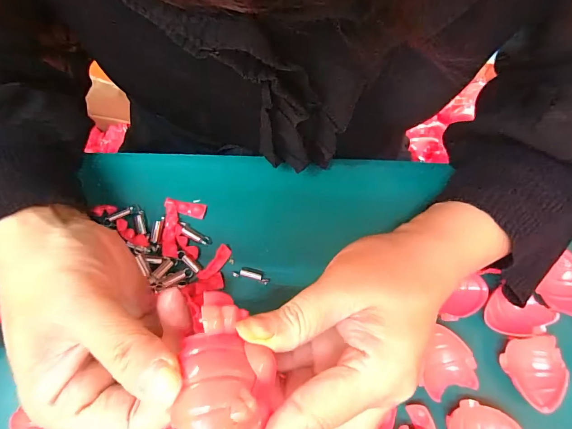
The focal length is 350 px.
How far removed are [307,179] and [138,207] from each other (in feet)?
0.442

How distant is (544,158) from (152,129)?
299mm

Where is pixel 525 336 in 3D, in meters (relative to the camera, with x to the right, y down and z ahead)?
(0.163, 0.083, 0.240)

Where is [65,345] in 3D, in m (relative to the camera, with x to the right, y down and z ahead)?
(-0.092, 0.055, 0.148)

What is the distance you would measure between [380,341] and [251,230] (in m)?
0.146

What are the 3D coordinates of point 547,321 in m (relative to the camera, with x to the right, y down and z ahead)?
(0.178, 0.073, 0.240)

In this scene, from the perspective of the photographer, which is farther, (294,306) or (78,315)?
(294,306)

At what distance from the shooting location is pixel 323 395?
13.6cm

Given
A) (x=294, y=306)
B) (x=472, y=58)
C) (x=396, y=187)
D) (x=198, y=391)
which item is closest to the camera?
(x=198, y=391)

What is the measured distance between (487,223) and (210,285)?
18.2 centimetres

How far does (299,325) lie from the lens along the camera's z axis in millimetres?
155

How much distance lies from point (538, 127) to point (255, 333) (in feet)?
0.680

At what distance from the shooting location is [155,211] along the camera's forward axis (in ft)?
0.898

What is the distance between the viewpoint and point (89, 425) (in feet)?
0.465

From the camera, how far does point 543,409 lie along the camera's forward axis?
0.224m

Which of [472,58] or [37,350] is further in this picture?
[472,58]

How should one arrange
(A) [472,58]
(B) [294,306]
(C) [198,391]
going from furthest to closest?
(A) [472,58] → (B) [294,306] → (C) [198,391]

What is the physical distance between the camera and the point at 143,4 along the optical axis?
0.156m

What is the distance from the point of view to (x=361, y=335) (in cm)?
15.6

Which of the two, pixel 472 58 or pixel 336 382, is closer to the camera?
pixel 336 382

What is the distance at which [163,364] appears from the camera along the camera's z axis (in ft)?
0.439

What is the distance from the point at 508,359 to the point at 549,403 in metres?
0.033

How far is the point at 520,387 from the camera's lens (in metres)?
0.230
